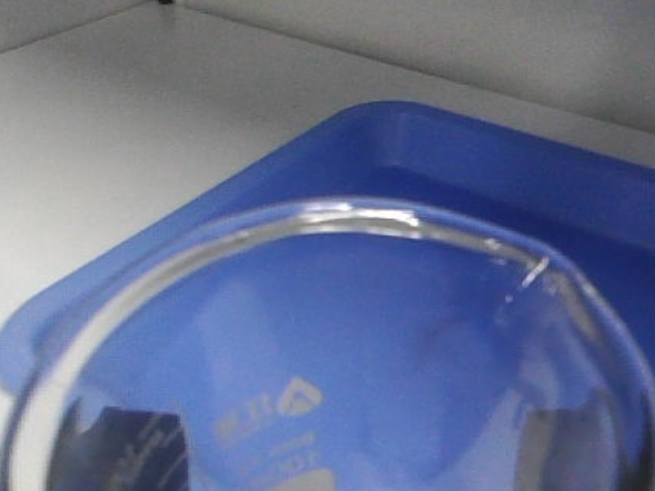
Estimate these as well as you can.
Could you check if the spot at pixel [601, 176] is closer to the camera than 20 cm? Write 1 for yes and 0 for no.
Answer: 0
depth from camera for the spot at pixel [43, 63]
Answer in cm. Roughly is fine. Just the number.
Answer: 56
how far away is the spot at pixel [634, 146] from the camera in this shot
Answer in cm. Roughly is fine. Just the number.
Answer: 45
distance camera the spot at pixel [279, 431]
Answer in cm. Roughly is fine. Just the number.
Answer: 12
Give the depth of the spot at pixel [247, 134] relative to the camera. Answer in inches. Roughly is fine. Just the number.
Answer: 18
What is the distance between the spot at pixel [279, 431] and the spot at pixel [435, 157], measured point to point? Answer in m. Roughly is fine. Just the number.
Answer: 0.31
